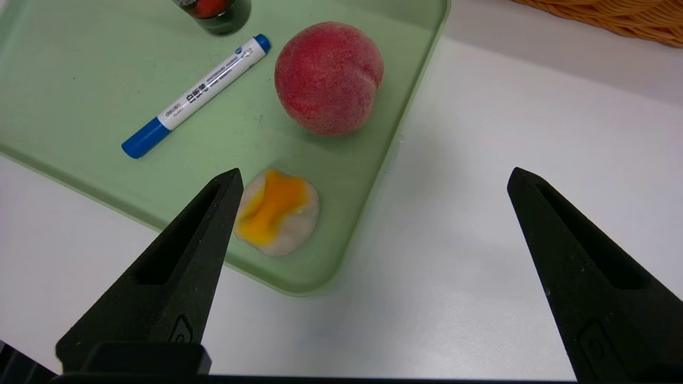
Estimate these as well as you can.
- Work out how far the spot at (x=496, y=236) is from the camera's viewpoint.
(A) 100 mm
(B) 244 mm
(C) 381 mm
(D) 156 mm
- (B)
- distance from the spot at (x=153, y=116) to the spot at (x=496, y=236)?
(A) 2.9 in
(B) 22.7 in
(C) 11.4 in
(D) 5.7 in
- (C)
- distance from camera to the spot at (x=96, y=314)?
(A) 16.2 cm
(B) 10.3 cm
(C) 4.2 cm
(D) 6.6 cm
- (D)
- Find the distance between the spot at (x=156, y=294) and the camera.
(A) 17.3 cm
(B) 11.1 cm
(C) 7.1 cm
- (C)
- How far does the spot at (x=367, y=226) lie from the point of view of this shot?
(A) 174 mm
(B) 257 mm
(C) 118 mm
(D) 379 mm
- (B)
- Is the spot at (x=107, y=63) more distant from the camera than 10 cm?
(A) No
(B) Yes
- (B)
